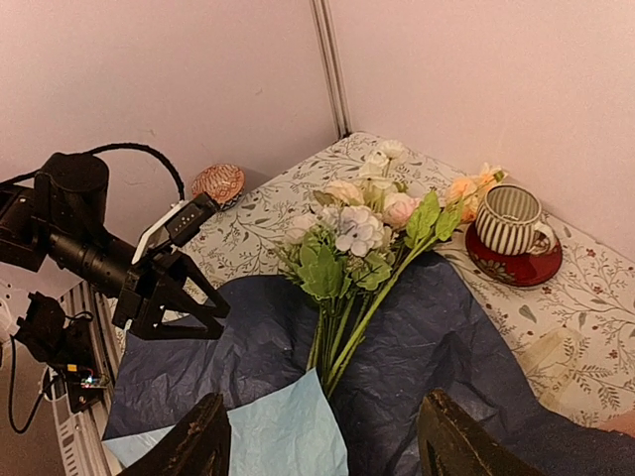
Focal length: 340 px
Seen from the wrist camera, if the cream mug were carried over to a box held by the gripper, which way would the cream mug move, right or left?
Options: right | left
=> left
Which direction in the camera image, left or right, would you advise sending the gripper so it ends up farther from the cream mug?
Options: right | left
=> left
